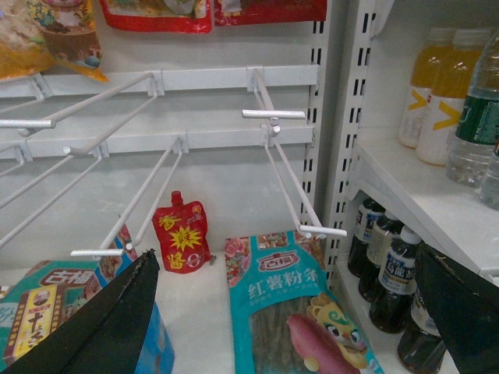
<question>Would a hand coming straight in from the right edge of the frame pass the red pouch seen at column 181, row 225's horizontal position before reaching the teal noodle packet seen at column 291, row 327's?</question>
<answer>No.</answer>
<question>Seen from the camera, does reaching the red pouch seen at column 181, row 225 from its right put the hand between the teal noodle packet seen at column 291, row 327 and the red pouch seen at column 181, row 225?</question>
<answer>Yes.</answer>
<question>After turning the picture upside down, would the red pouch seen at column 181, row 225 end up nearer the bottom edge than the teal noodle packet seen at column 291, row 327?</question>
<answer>Yes.</answer>
